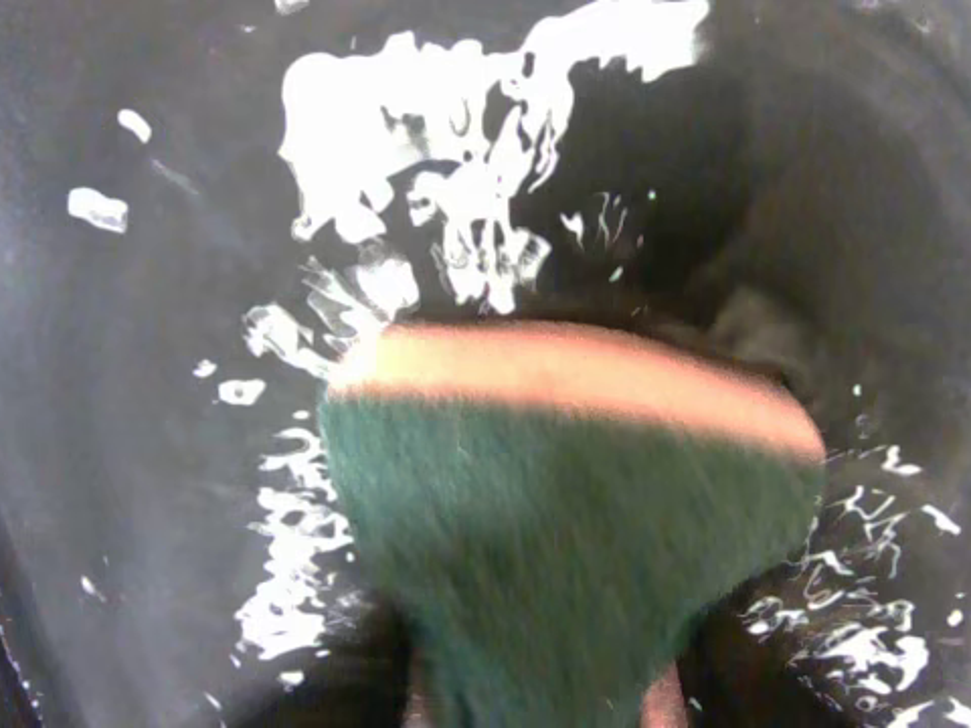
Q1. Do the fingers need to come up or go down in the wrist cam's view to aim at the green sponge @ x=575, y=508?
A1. up

